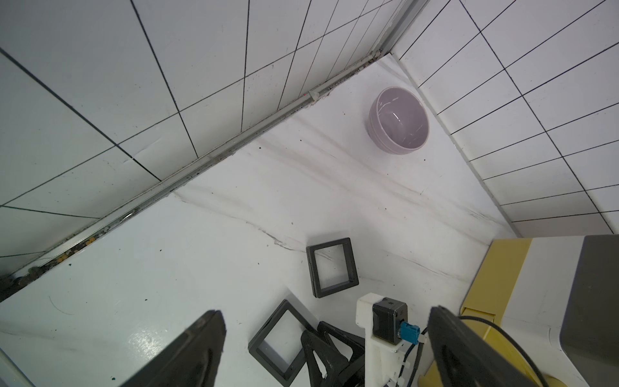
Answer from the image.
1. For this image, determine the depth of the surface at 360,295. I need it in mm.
351 millimetres.
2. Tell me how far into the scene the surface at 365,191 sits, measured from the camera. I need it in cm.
39.2 centimetres.
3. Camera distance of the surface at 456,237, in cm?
45.3 centimetres.
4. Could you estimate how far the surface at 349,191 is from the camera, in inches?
15.0 inches.
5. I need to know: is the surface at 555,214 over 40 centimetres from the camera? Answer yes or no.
Yes.
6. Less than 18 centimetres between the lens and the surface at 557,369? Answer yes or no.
No.
